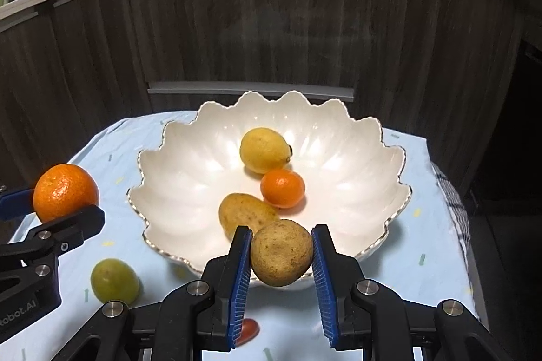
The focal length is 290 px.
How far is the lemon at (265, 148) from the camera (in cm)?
34.4
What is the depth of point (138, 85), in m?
0.772
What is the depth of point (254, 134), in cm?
33.0
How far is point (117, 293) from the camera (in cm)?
20.2
